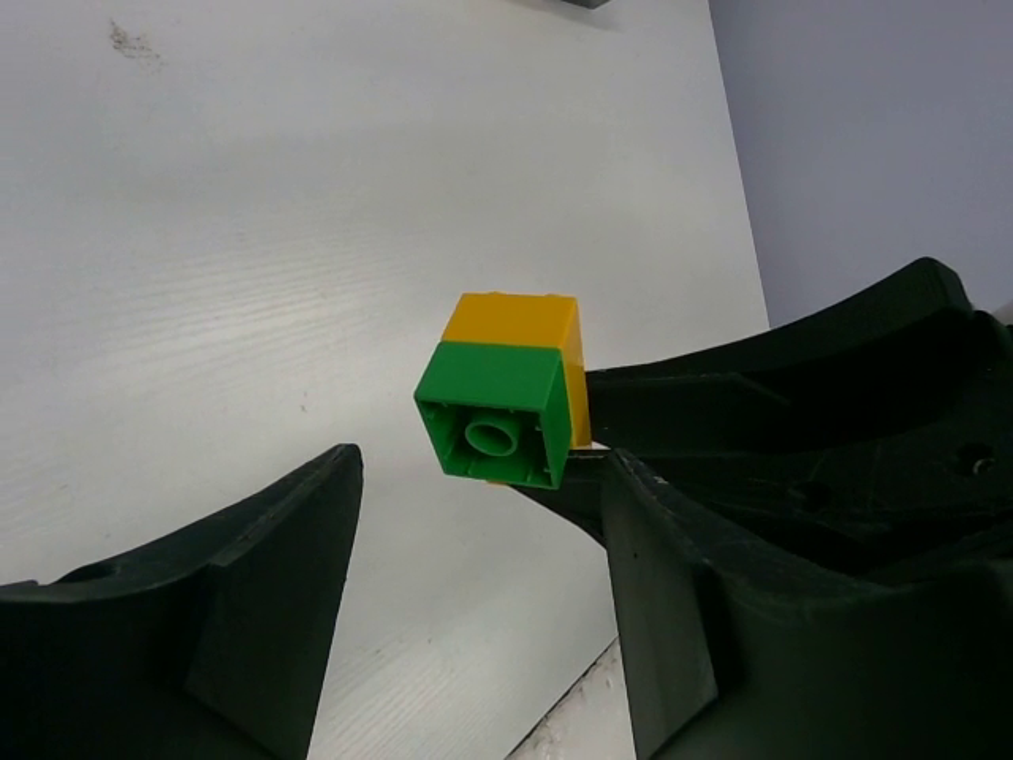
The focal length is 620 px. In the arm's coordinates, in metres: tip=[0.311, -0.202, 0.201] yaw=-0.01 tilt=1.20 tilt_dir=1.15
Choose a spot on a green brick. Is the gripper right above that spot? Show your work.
Green brick: pixel (494, 414)
Spot straight below the gripper: (458, 460)
Gap right in the image ≈ -0.003 m
Gap up in the image ≈ 0.010 m
Image right, in the arm's axes = (cos(yaw), sin(yaw)) = (cos(-0.01), sin(-0.01)) = (1.000, -0.010)
Image up, in the arm's axes = (-sin(yaw), cos(yaw)) = (0.010, 1.000)
Move = gap right × image right + gap up × image up = -0.003 × (1.000, -0.010) + 0.010 × (0.010, 1.000) = (-0.003, 0.010) m
New position = tip + move = (0.311, -0.202) + (-0.003, 0.010) = (0.308, -0.192) m
Length of the move = √((-0.003)² + 0.010²) = 0.010 m
Lined up (within 0.02 m)? 0.010 < 0.02, so yes
